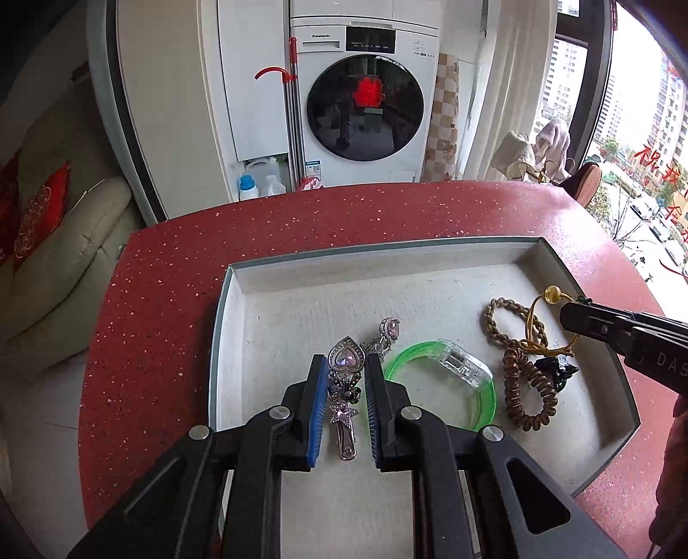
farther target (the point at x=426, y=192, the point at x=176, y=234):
point at x=426, y=192
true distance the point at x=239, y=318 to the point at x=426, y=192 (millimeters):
270
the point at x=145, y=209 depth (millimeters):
709
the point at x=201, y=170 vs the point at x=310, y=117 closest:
point at x=201, y=170
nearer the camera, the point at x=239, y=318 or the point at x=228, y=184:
point at x=239, y=318
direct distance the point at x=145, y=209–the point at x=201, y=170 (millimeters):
276
